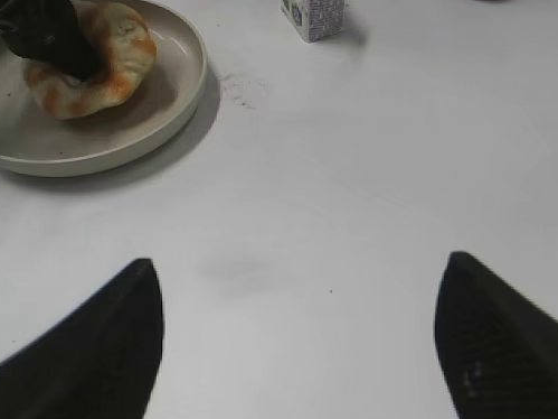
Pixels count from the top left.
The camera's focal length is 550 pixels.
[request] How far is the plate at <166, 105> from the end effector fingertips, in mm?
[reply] Approximately 365 mm
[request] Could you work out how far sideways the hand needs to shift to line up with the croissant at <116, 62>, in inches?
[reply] Left 5.5 in
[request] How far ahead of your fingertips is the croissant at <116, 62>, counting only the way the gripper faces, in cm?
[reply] Approximately 33.9 cm
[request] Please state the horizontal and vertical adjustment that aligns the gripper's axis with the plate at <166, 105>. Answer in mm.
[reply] Left 107 mm, down 55 mm
